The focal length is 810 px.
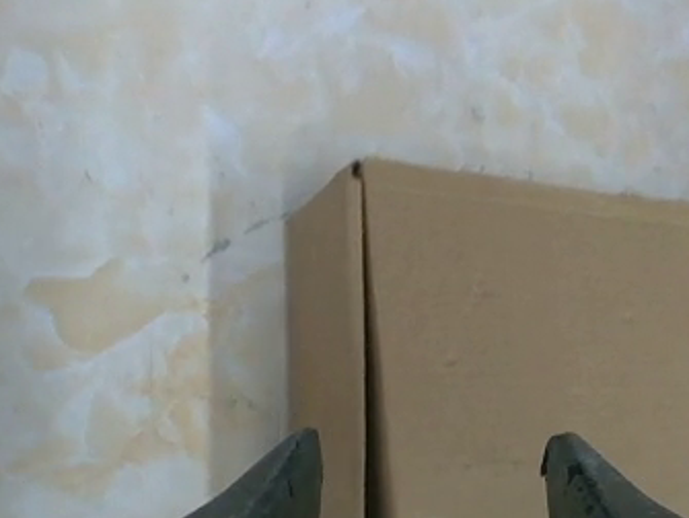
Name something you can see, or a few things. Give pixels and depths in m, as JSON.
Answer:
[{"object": "box", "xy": [634, 391], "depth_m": 0.275}]

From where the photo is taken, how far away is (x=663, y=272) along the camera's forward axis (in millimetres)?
292

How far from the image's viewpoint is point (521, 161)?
35.5cm

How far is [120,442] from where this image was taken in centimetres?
26.9

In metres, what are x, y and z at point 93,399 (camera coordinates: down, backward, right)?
(0.046, -0.269, -0.081)

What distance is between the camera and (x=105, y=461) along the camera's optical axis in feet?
0.87

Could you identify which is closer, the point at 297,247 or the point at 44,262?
the point at 44,262

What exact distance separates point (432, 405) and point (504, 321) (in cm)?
3.9

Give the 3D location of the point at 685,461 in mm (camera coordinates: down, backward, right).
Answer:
(74, -277, 125)

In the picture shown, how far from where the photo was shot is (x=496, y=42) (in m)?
0.36

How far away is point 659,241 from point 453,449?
119 mm

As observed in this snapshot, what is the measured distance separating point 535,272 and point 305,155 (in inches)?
4.00

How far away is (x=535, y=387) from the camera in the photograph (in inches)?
10.24

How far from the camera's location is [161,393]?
10.91 inches

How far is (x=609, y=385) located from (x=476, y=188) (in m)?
0.08

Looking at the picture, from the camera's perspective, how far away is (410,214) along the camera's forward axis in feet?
0.84

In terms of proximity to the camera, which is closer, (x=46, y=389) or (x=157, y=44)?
(x=46, y=389)

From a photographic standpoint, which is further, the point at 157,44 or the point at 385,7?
the point at 385,7
